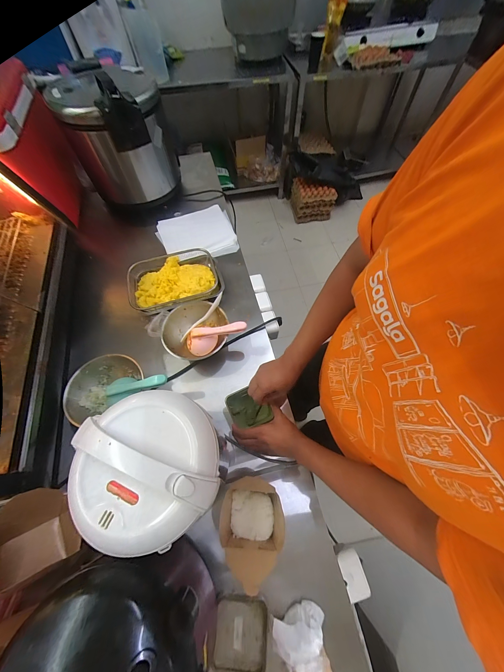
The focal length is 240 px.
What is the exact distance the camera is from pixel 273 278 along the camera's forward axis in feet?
6.058

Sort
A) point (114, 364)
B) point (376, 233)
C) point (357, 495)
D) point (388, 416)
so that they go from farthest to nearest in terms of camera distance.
point (114, 364)
point (357, 495)
point (376, 233)
point (388, 416)

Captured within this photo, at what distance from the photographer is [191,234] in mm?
943

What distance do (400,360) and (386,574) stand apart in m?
0.813

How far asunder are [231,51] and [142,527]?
278.3 centimetres

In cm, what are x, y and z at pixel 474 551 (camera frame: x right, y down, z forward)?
(20.1, 19.4, 21.5)

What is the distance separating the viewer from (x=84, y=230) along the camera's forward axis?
3.209 ft

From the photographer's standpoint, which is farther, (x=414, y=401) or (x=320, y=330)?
(x=320, y=330)

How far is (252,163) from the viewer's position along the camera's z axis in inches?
90.21

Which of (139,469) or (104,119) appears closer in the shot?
(139,469)

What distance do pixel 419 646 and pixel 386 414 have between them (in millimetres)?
695

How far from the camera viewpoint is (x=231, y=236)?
0.954m

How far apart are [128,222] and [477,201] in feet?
3.953

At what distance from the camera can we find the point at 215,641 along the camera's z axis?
456mm

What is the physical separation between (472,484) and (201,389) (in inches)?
27.03

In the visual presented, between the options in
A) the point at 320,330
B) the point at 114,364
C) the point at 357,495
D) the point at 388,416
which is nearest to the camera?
the point at 388,416

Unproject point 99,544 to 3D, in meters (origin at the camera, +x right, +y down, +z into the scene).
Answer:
(-0.226, 0.311, 0.354)

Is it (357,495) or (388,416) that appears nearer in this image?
(388,416)

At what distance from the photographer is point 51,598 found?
33.3 centimetres

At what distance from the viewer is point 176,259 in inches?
33.72

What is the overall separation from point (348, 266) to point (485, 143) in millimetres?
265

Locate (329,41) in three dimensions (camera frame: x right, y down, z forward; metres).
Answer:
(0.527, -2.011, 1.626)

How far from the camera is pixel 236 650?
0.449m
